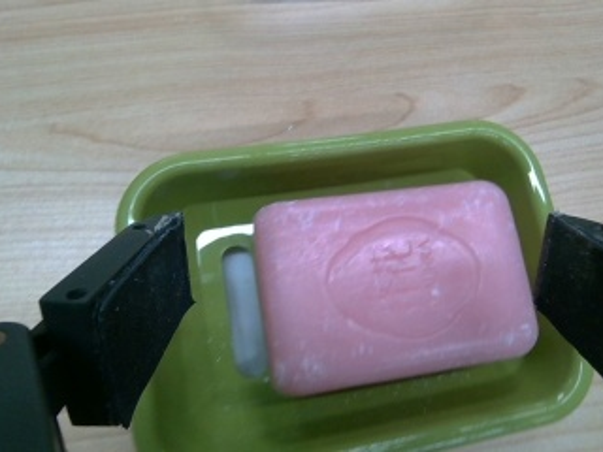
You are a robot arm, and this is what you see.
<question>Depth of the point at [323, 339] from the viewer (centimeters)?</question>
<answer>10.5 centimeters</answer>
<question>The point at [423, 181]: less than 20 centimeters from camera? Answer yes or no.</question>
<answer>yes</answer>
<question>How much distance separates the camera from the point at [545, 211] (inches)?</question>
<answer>4.7 inches</answer>
